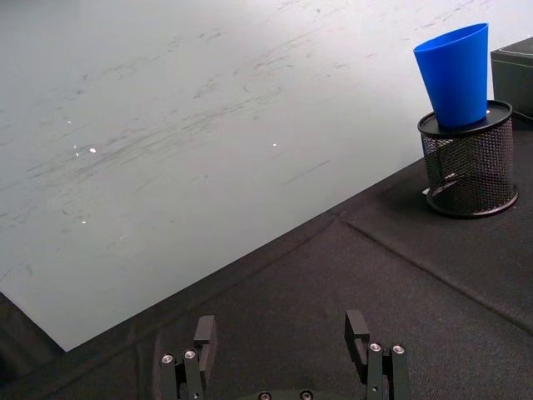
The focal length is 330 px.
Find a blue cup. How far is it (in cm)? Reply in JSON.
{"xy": [452, 58], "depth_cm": 29.3}
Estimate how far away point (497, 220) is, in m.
0.329
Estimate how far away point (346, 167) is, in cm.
78.3
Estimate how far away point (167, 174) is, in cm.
66.0
